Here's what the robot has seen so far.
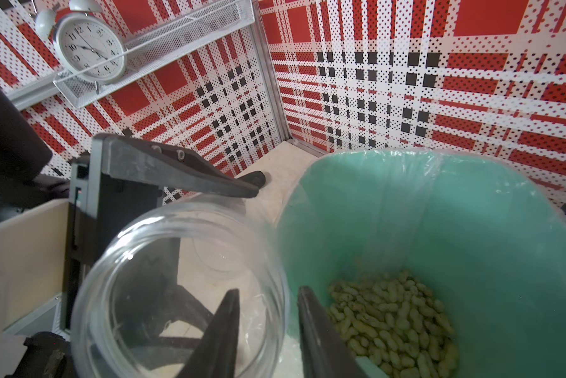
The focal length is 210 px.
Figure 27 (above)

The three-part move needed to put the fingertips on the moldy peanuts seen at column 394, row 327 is 18.9 cm right, 22.8 cm down and 13.4 cm forward.
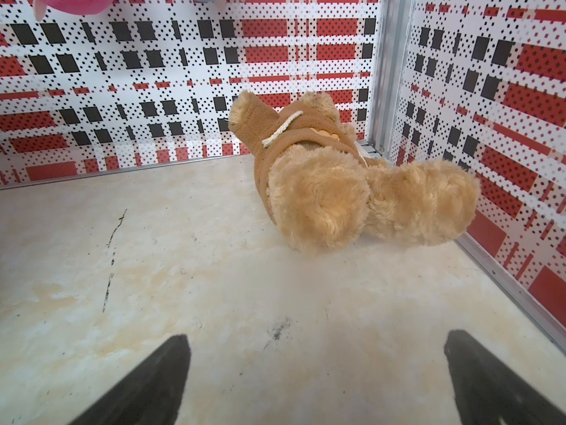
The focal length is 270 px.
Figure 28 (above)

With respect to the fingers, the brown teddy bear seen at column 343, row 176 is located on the right.
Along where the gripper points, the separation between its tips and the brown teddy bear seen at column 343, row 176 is 9.2 cm.
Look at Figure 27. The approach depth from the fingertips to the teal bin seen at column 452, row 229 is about 14.1 cm.
